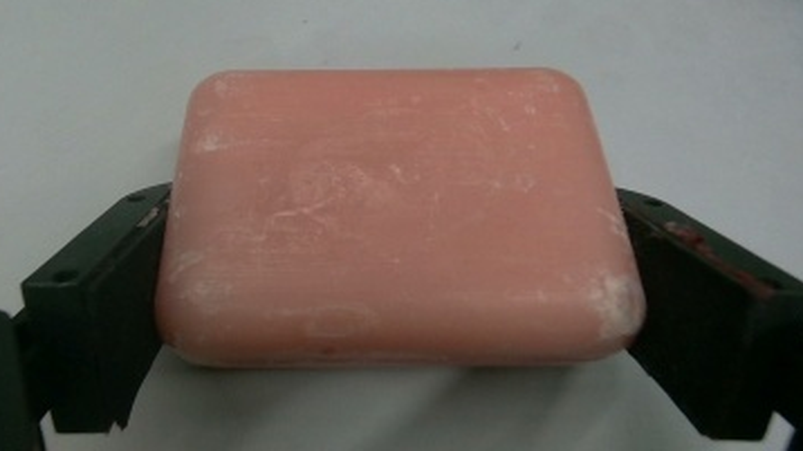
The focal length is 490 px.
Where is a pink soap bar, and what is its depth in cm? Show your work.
Pixel: (398, 232)
Endpoints: (169, 217), (622, 217)
Span in the image = 622 - 169 = 453 px
Physical span ~ 6.9 cm
Depth = focal length * physical span / span in the image = 490 * 6.9 / 453 = 7.5 cm
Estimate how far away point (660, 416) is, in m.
0.09
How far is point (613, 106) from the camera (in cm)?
12.4
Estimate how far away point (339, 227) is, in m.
0.07
